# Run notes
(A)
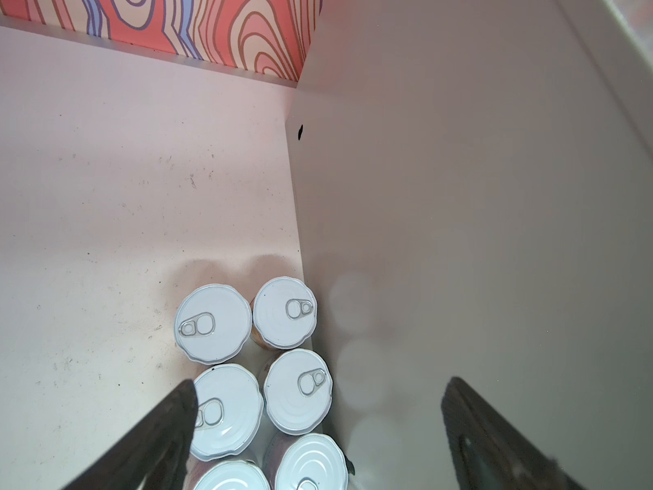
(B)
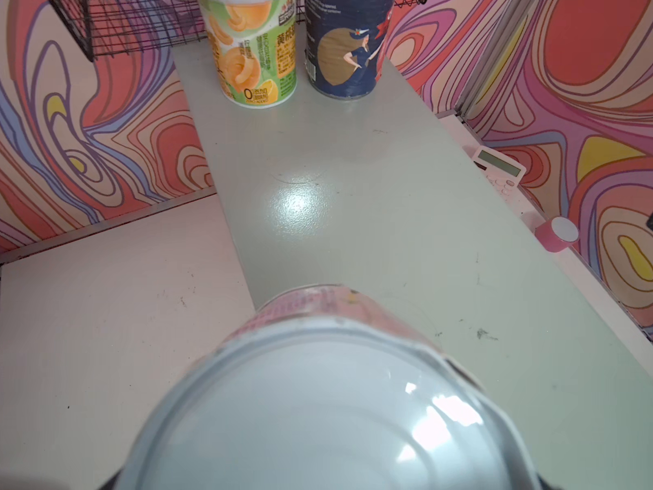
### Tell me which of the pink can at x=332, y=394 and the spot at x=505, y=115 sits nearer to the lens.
the pink can at x=332, y=394

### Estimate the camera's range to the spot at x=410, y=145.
approx. 24.4 centimeters

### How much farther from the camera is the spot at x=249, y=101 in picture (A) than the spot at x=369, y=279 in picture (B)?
27.5 centimeters

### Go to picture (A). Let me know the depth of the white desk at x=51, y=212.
approx. 30.6 centimeters

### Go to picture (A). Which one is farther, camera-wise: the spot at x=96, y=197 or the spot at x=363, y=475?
the spot at x=96, y=197

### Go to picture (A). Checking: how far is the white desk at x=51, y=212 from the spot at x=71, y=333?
approx. 13.3 centimeters

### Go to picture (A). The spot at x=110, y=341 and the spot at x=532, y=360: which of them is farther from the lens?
the spot at x=110, y=341

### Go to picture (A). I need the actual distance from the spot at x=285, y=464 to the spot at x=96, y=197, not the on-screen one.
approx. 35.6 centimeters

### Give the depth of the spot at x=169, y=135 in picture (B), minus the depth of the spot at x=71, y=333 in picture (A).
23.6 centimeters

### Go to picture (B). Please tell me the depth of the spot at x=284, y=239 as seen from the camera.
approx. 19.8 centimeters

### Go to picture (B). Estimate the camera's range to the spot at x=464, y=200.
approx. 22.3 centimeters

